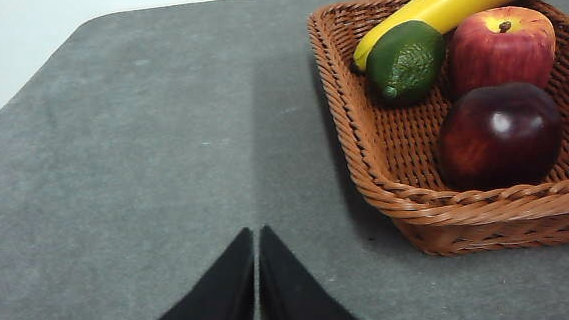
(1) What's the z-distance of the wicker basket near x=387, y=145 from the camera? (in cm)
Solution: Maybe 32.7 centimetres.
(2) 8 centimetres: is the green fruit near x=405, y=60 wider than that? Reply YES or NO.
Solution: NO
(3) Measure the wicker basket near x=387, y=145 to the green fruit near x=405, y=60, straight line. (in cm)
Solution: About 6.6 centimetres, straight-line.
